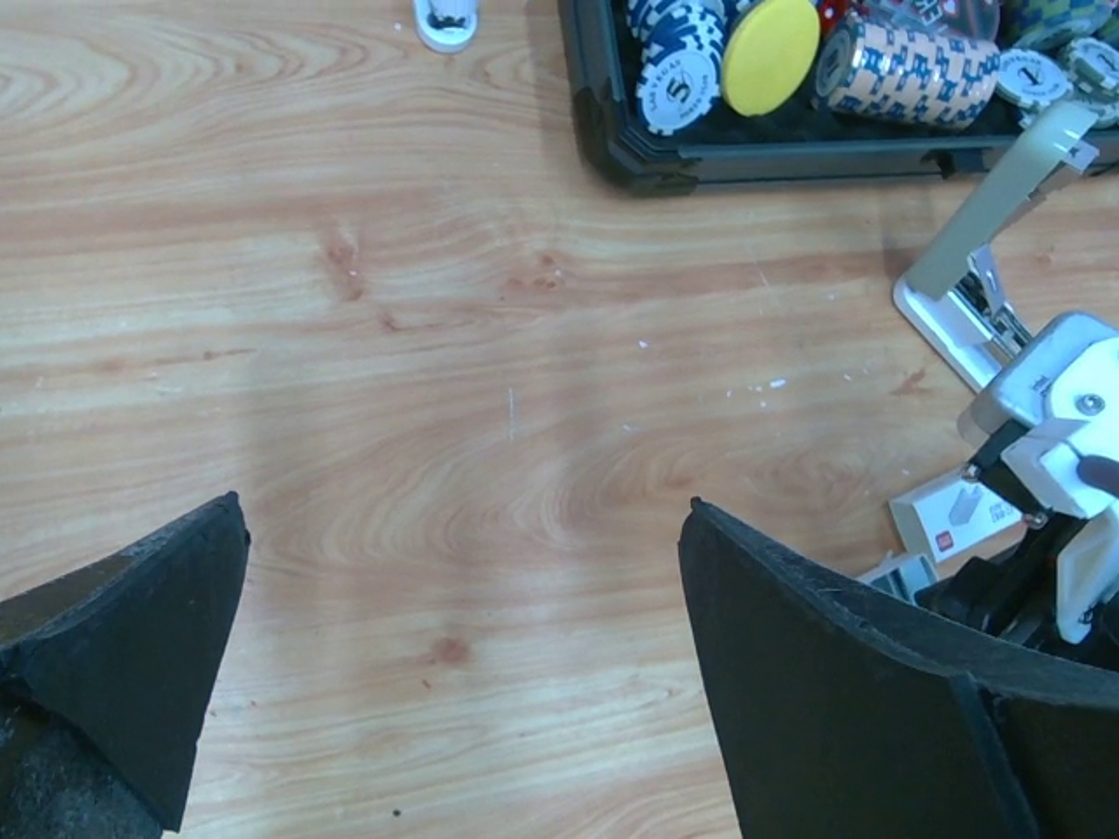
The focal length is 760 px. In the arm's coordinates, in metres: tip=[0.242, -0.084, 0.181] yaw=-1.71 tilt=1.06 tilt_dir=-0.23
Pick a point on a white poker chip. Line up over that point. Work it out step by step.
White poker chip: pixel (1102, 70)
Going straight down, the gripper lands at: (394, 532)
Error right in the picture ≈ 0.329 m
Error up in the picture ≈ 0.225 m
Picture right, in the arm's axes = (cos(yaw), sin(yaw)) = (cos(-1.71), sin(-1.71)) = (-0.139, -0.990)
Picture up, in the arm's axes = (-sin(yaw), cos(yaw)) = (0.990, -0.139)
Move = error right · picture right + error up · picture up = 0.329 · (-0.139, -0.990) + 0.225 · (0.990, -0.139) = (0.177, -0.357) m
Goal = tip + move = (0.242, -0.084) + (0.177, -0.357) = (0.419, -0.441) m
Distance to move = √(0.177² + (-0.357)²) = 0.398 m
Lined up before moving (within 0.02 m)? 0.398 ≥ 0.02, so no
